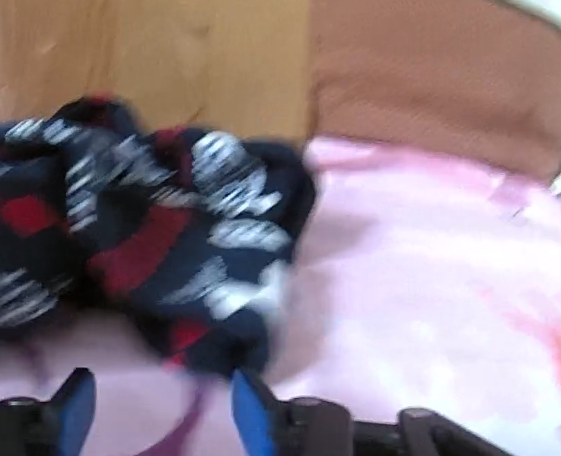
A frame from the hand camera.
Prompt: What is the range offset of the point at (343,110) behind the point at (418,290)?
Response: 232 millimetres

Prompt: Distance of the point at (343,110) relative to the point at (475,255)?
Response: 234 millimetres

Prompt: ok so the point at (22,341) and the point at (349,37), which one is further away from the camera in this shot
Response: The point at (349,37)

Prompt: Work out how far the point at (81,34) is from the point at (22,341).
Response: 371 millimetres

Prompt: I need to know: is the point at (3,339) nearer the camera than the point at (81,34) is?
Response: Yes

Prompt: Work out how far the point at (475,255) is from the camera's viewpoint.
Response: 370 millimetres

